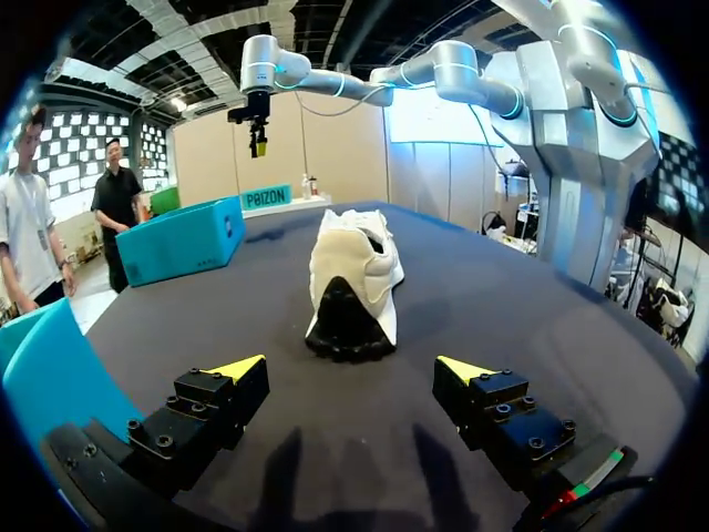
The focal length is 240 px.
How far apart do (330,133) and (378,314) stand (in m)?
2.304

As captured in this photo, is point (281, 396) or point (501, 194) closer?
point (281, 396)

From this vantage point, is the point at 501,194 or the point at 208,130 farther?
the point at 501,194

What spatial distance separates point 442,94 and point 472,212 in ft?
8.323

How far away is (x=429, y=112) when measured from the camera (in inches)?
65.66

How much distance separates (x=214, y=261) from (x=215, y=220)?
9.2 centimetres

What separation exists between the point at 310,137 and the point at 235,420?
7.997 ft

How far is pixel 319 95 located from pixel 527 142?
6.908 feet

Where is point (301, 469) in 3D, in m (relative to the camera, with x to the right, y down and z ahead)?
(-0.034, 0.135, 0.114)

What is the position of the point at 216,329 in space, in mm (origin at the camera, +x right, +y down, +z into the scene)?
(-179, 77, 265)

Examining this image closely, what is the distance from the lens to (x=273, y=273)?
422 mm

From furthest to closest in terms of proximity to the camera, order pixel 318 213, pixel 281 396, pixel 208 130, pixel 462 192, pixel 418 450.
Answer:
pixel 462 192 → pixel 208 130 → pixel 318 213 → pixel 281 396 → pixel 418 450

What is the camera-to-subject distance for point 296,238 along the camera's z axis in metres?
0.622

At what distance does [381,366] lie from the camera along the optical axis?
0.205m

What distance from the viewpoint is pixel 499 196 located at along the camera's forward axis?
99.84 inches

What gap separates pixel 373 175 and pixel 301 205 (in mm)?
863

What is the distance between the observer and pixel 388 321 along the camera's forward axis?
0.747ft

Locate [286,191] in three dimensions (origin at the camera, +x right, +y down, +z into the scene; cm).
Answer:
(-54.1, -65.8, 179.0)

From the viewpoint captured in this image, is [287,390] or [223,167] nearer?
[287,390]

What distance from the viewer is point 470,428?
6.5 cm

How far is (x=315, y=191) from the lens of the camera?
2.067m

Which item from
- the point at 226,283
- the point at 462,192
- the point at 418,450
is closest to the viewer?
the point at 418,450

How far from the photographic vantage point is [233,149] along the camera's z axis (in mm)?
2018
